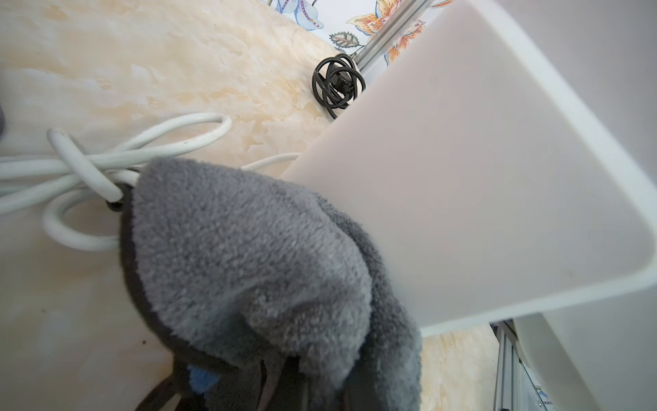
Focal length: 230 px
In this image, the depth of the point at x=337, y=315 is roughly 6.3 cm.
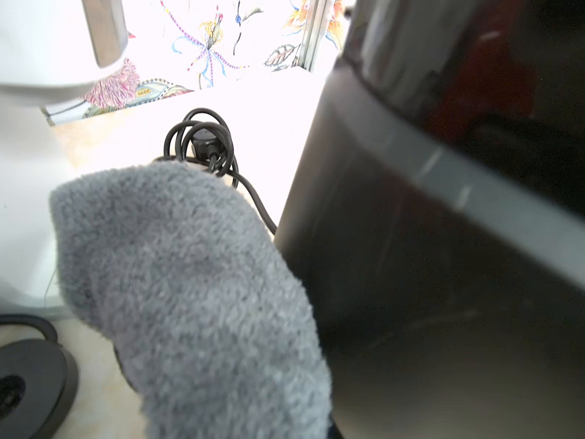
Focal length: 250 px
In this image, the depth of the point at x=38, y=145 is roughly 16.5 cm.
